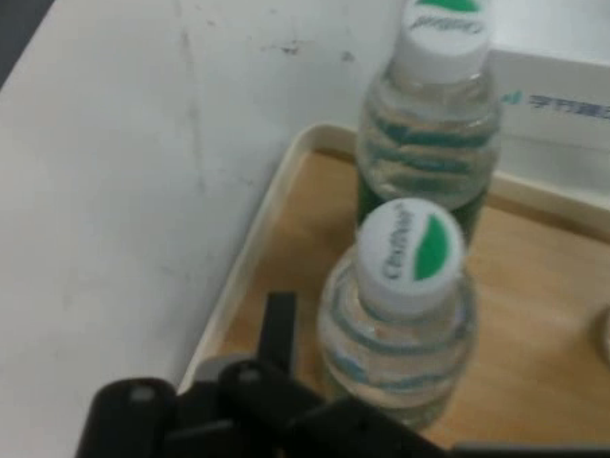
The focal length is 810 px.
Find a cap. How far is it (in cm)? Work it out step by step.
Pixel: (410, 237)
Opposite edges: (410, 198), (410, 315)
Apparent size = 315 − 198 = 117 px
Real size ≈ 3.6 cm
Distance = focal length × real size / apparent size = 810 × 3.6 / 117 = 24.9 cm
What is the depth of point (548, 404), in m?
0.391
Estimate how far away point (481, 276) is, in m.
0.421
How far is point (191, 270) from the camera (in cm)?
43.1
